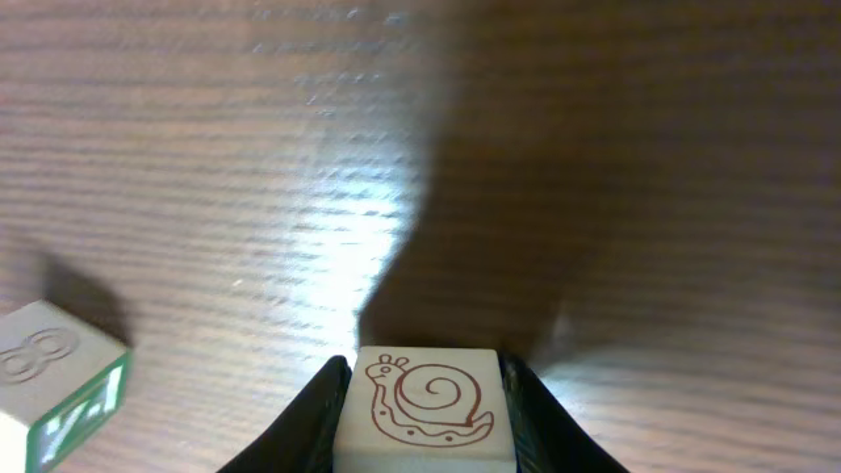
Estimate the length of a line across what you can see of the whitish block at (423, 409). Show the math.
Real size ≈ 3.0 cm
Edge pixels: (342, 409), (506, 409)
Apparent size = 506 - 342 = 164 px
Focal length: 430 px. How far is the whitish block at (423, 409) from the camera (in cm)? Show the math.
Distance = focal length × real size / apparent size = 430 × 3.0 / 164 = 7.9 cm
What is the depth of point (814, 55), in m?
0.061
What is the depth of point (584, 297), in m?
0.084
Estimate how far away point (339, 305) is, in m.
0.098
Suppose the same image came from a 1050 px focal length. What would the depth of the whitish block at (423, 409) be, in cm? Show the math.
Distance = focal length × real size / apparent size = 1050 × 3.0 / 164 = 19.2 cm
